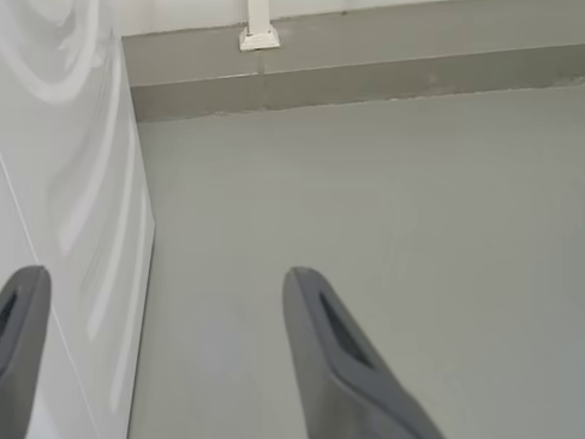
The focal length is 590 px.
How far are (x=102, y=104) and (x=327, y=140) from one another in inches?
22.13

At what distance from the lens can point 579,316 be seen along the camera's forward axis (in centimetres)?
72.3

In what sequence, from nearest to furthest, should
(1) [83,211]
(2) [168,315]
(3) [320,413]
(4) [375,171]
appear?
1. (3) [320,413]
2. (1) [83,211]
3. (2) [168,315]
4. (4) [375,171]

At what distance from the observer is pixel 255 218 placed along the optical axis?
34.83 inches

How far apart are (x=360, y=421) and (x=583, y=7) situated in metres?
1.390

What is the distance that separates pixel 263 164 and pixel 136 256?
1.237 feet

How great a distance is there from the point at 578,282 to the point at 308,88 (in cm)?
57.1

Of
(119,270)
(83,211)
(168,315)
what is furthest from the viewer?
(168,315)

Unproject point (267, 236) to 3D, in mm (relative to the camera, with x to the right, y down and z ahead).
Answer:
(-37, 26, 851)

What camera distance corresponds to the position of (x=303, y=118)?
1.139 m

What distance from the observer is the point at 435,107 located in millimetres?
1143

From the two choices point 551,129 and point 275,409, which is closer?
point 275,409

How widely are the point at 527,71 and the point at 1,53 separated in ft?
3.401

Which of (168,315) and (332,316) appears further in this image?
(168,315)

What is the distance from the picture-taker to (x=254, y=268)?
0.795m

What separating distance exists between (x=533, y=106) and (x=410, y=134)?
0.716ft

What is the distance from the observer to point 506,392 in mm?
640

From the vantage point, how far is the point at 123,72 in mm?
678

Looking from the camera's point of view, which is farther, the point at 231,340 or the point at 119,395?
the point at 231,340

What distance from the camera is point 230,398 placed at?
24.59 inches

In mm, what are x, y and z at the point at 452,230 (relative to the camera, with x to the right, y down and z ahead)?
(205, 17, 853)

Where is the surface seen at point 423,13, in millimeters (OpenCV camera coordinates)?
(260, -424, 1327)

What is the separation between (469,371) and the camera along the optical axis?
662mm
